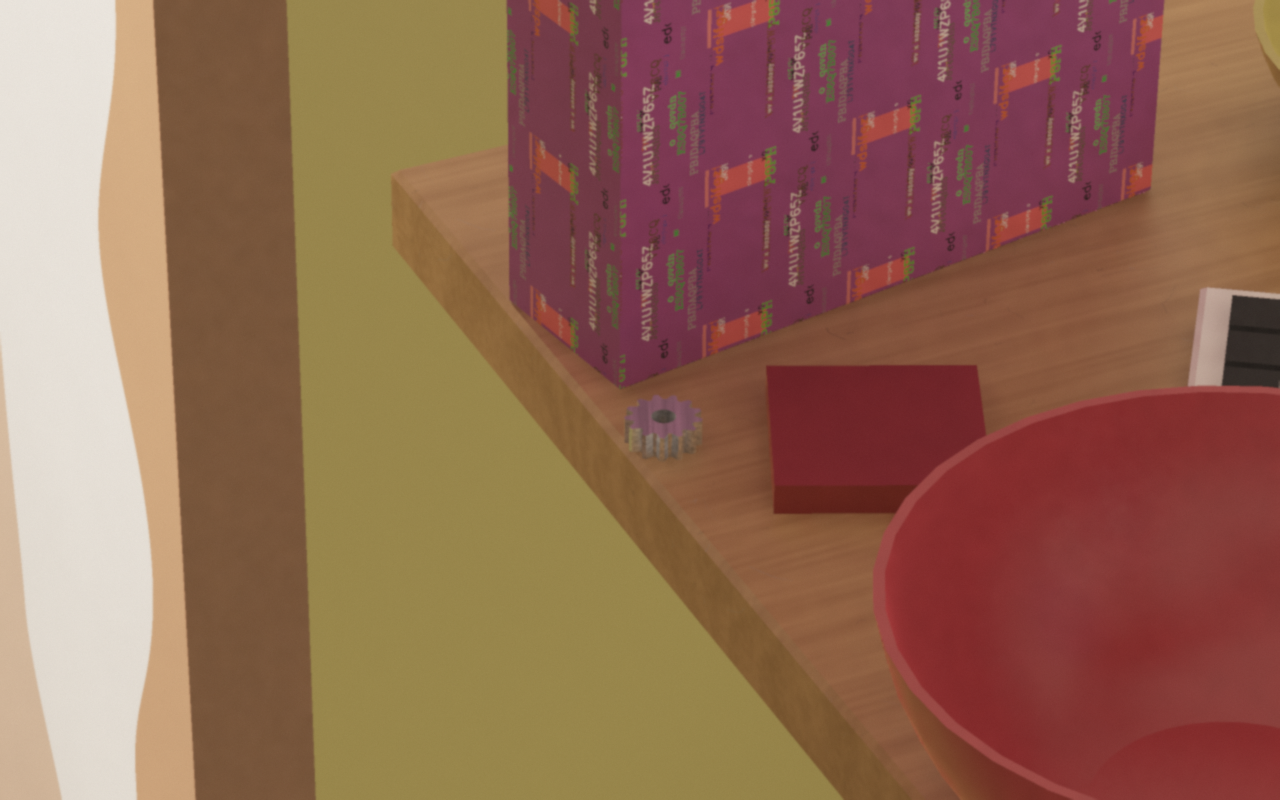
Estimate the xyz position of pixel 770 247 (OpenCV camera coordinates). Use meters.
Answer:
(0.038, -0.044, 1.460)

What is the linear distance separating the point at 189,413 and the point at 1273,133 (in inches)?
34.25

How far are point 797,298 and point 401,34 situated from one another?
1.631 metres

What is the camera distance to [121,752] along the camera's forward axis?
0.823m

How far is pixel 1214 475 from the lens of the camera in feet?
4.367

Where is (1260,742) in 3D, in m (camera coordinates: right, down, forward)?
(0.160, 0.088, 1.310)

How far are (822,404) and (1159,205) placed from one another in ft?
0.536

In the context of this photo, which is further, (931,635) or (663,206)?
(663,206)

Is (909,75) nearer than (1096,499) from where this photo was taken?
No

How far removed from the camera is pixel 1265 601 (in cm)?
133.1

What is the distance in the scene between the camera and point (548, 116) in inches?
56.53

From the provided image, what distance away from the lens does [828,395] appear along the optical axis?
1434 millimetres

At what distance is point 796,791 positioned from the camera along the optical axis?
8.100 feet

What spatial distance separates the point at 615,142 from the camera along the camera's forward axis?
140.8cm

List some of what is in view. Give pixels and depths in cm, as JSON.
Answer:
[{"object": "tile", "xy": [865, 432], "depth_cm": 141.8}]

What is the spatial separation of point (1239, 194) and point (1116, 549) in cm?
24.5

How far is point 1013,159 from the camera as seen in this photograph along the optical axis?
1503mm

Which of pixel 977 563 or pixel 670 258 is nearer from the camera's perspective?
pixel 977 563
